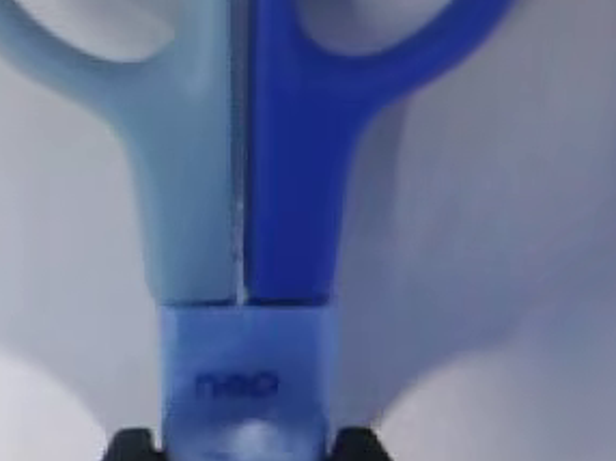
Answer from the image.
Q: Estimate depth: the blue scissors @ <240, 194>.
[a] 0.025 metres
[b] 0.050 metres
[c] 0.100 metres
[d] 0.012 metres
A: c
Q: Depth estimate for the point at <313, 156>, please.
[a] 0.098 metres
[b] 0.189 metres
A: a
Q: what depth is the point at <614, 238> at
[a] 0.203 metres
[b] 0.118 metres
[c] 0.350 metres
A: b
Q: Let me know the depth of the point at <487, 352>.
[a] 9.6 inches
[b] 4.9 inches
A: b
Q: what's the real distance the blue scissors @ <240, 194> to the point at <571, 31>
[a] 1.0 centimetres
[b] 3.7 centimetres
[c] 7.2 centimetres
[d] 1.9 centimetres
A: b
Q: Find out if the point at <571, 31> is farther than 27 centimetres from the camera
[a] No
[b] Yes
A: a
